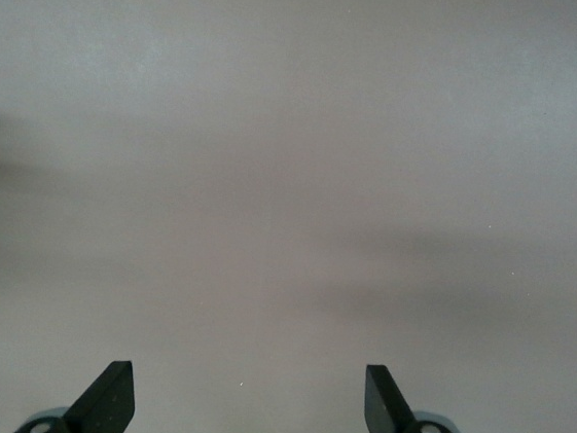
From where the picture was taken, the surface at (170, 224) is about 21.4 inches away.
The z-distance from the camera to the surface at (87, 124) is 20.2 inches.
From the lens, the surface at (278, 177) is about 20.9 inches away.
For the surface at (69, 383) versus the surface at (472, 6), closer to the camera is the surface at (472, 6).
The surface at (87, 124) lies at a distance from the surface at (472, 6) of about 19.8 inches.
